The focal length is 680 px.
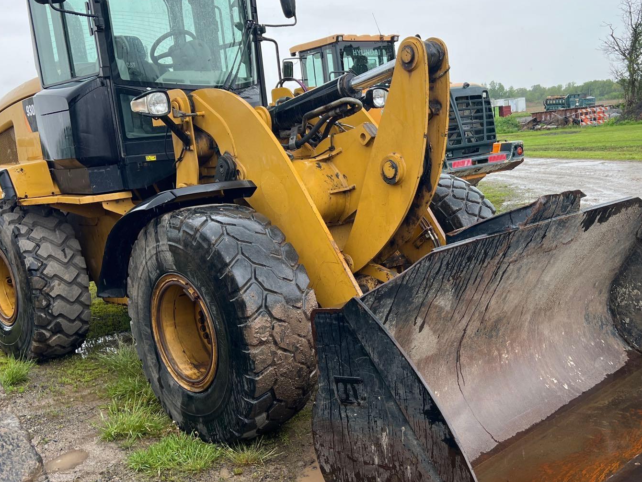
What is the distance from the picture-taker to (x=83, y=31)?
4.78 metres

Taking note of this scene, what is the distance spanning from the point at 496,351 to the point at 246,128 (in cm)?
183

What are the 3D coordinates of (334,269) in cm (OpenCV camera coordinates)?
(7, 14, 341)

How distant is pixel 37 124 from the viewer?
5.33 m

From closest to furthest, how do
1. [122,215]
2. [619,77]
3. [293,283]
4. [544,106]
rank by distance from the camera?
[293,283]
[122,215]
[619,77]
[544,106]

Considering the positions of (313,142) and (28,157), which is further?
(28,157)

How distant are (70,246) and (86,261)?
0.47 metres

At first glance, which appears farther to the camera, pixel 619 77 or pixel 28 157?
pixel 619 77

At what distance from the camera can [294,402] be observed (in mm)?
3349

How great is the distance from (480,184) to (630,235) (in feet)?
34.8

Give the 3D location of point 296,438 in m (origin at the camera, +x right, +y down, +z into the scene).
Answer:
(-0.13, 1.07, 3.69)

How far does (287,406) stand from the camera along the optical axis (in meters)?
3.34

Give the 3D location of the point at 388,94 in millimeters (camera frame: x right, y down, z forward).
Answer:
(339, -722, 3404)

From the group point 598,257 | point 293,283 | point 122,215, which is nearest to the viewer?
point 293,283

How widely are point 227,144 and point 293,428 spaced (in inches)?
65.1

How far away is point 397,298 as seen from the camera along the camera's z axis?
2.94 meters

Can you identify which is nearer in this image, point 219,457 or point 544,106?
point 219,457

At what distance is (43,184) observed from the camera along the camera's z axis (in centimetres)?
528

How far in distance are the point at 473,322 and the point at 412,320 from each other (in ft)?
1.63

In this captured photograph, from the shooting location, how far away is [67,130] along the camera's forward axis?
4804mm

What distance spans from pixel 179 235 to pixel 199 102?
1051 millimetres

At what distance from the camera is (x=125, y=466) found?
3.61 m

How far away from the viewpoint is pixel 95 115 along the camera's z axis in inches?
183
